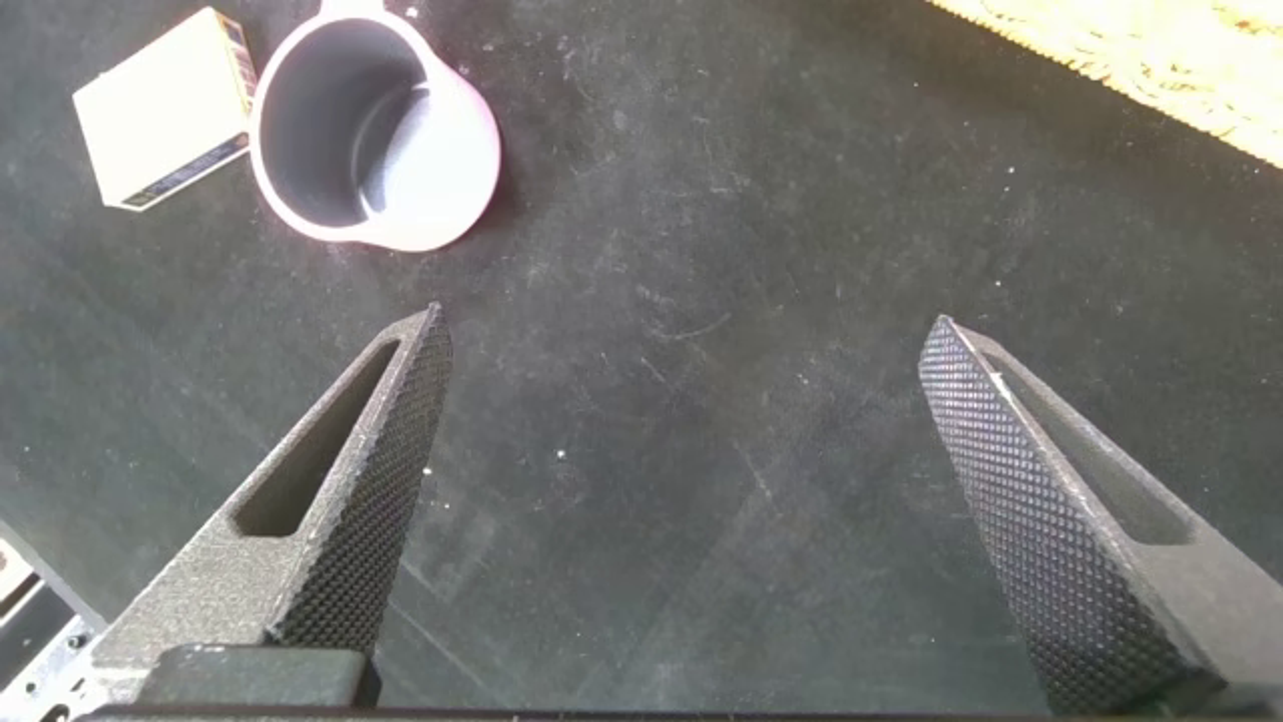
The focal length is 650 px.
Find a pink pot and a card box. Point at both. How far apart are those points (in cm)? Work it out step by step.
Pink pot: pixel (377, 139), depth ~ 30.3 cm
Card box: pixel (165, 107), depth ~ 31.6 cm
Difference across the image ~ 11.2 cm
Depth difference = 31.6 - 30.3 = 1.3 cm
Straight-line distance = sqrt(difference across the image**2 + depth difference**2) = sqrt(11.2**2 + 1.3**2) = 11.3 cm
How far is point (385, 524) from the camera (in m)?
0.097
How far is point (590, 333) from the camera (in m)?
0.277
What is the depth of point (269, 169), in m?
0.257
